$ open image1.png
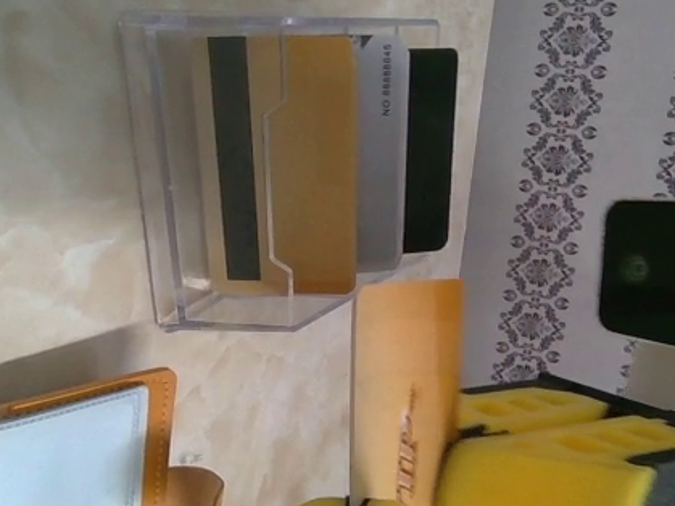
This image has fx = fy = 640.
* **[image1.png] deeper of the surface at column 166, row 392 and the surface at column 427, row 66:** surface at column 427, row 66
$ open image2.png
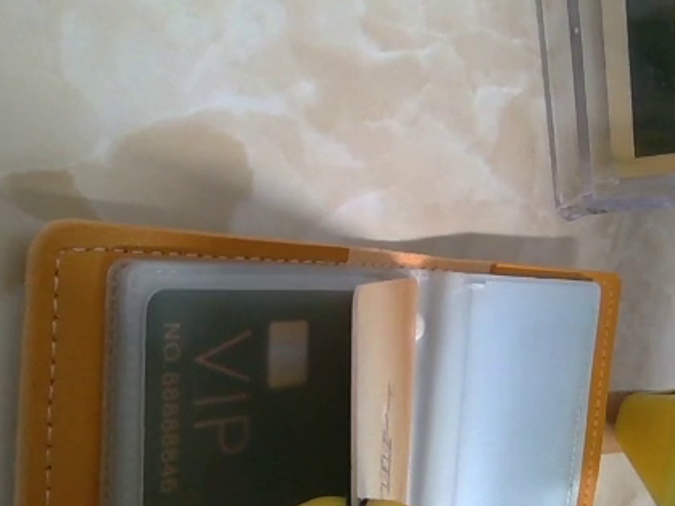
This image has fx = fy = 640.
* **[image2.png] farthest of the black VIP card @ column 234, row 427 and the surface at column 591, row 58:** surface at column 591, row 58
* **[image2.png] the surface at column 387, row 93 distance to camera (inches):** 5
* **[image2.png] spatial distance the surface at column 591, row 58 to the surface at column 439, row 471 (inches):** 5
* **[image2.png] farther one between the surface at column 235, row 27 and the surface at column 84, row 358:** surface at column 235, row 27
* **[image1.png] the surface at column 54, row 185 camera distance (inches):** 7
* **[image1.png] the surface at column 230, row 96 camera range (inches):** 9
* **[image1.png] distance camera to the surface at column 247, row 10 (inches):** 10
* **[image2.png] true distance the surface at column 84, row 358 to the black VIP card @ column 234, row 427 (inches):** 1
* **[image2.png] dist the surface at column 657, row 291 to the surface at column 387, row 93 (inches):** 7
